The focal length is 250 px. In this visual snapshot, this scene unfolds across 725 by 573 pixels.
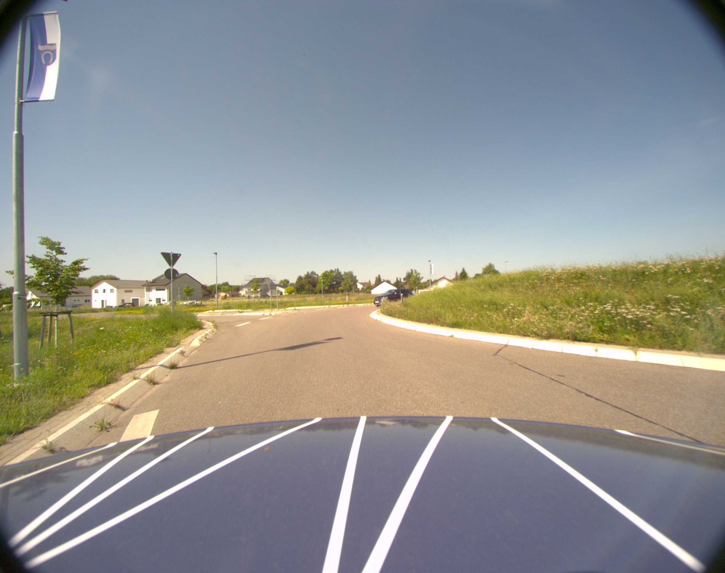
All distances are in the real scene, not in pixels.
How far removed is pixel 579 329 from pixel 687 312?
2.06 metres

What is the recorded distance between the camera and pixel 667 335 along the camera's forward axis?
4.67 metres

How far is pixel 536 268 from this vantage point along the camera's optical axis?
38.6 ft

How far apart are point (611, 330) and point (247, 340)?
9.87 m

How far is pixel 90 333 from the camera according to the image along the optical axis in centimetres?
1320

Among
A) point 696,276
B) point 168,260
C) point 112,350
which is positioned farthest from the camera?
point 168,260

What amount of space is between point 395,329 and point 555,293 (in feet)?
17.7

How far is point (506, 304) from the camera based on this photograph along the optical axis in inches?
328

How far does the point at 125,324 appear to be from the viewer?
1371 centimetres

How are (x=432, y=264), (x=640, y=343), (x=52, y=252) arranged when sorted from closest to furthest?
1. (x=640, y=343)
2. (x=52, y=252)
3. (x=432, y=264)

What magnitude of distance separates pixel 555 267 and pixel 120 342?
53.5 ft

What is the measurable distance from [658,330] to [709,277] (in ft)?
17.3

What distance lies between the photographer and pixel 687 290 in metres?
7.09

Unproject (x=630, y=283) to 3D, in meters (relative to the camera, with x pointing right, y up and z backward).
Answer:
(8.38, 0.18, -8.00)

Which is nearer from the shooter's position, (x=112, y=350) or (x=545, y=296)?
(x=112, y=350)

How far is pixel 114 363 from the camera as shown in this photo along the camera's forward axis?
203 inches

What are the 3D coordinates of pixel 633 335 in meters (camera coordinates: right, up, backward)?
(5.48, -0.93, -5.17)

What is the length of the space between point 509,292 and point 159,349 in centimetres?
1222

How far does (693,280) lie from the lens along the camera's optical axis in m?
7.54

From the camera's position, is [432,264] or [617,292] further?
[432,264]

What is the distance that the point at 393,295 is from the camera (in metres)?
24.4

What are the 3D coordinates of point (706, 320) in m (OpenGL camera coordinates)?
(6.76, -0.61, -5.02)

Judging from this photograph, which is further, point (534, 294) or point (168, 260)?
point (168, 260)
